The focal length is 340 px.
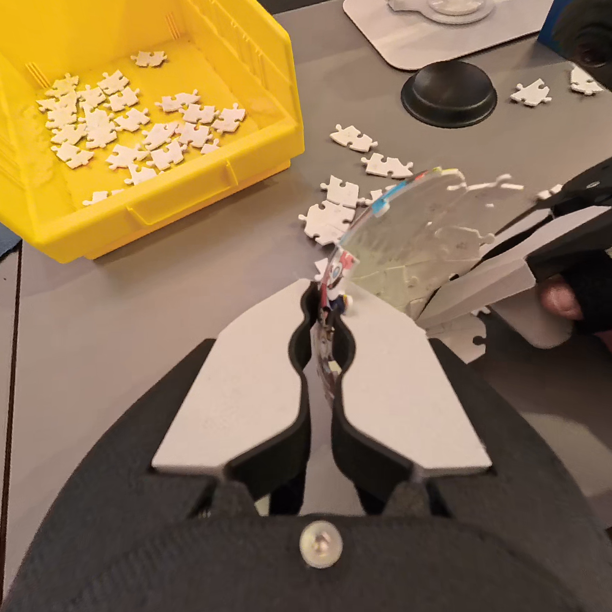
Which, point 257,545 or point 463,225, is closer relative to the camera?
point 257,545

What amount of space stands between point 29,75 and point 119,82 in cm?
9.6

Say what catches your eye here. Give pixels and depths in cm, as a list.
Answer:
- half-built puzzle ball (409, 240): 16.2 cm
- table (137, 319): 26.2 cm
- black dome stand (449, 91): 31.4 cm
- yellow bin (190, 205): 26.7 cm

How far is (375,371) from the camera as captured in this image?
83mm

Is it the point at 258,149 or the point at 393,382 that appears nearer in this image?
the point at 393,382

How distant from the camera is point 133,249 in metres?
0.291

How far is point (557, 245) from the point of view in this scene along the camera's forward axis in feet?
0.479

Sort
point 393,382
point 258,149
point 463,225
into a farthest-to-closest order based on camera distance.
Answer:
point 258,149 > point 463,225 > point 393,382

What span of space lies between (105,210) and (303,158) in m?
0.169

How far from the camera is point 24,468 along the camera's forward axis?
0.225 m

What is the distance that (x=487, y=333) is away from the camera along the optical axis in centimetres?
22.6

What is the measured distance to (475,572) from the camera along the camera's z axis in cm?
4.5

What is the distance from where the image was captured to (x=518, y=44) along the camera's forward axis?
35.4 cm

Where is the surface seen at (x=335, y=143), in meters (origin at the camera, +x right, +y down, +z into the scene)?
(0.030, -0.152, 0.319)

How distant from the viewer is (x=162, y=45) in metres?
0.411

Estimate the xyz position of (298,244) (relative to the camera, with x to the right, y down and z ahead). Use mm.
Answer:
(-5, -50, 275)

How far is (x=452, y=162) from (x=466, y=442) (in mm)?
292

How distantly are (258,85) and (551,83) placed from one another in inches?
11.26
